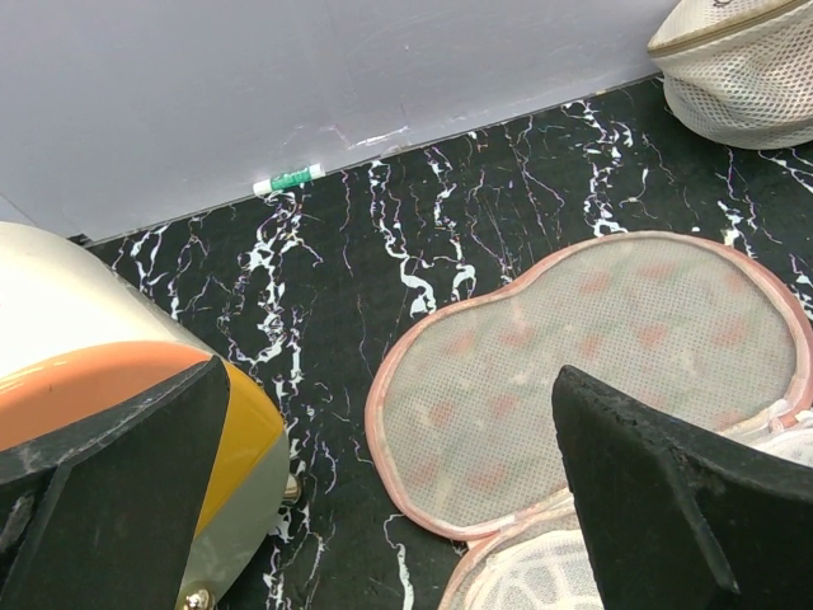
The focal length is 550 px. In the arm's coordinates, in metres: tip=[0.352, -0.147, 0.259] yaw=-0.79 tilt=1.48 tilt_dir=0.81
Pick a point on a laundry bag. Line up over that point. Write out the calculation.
Laundry bag: at (772, 64)
Going straight down, the gripper lands at: (481, 548)
Offset right in the image ≈ 0.256 m
Offset up in the image ≈ 0.325 m
Image right, in the arm's axes = (cos(yaw), sin(yaw)) = (cos(-0.79), sin(-0.79)) = (0.704, -0.710)
Image up, in the arm's axes = (-sin(yaw), cos(yaw)) = (0.710, 0.704)
Move = offset right · image right + offset up · image up = 0.256 · (0.704, -0.710) + 0.325 · (0.710, 0.704) = (0.411, 0.047) m
Goal = tip + move = (0.352, -0.147) + (0.411, 0.047) = (0.763, -0.100) m
Length of the move = √(0.411² + 0.047²) = 0.414 m
Lined up before the move (within 0.02 m)? 0.414 ≥ 0.02, so no
